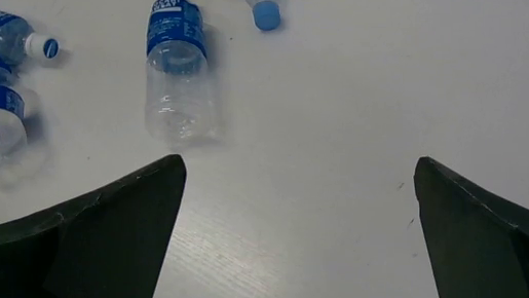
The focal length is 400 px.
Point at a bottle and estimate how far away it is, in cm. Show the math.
Pixel: (6, 39)
Edges: (11, 65), (19, 16)
Size in the image = √((19 - 11)² + (65 - 16)²) = 50 px
Actual size ≈ 6.0 cm
Distance from the camera = focal length × actual size / size in the image = 400 × 6.0 / 50 = 48.0 cm
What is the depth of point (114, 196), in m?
0.10
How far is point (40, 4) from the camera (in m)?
0.56
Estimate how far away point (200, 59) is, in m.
0.46
